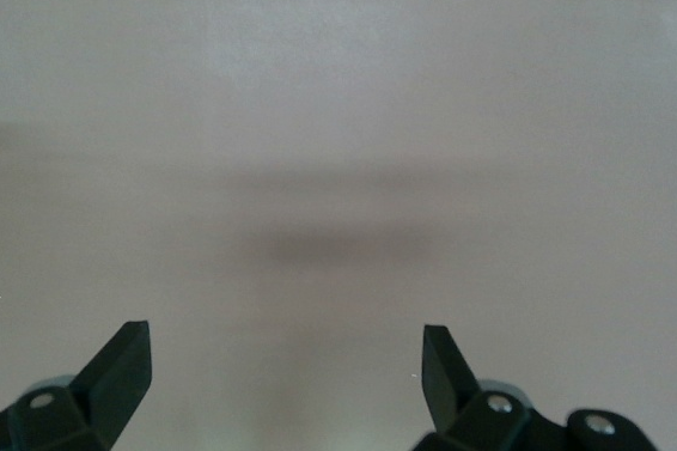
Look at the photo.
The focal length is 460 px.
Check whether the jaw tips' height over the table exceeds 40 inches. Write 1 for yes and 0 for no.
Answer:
0
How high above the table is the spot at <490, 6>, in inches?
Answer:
0 inches
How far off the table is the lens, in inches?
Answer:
22 inches
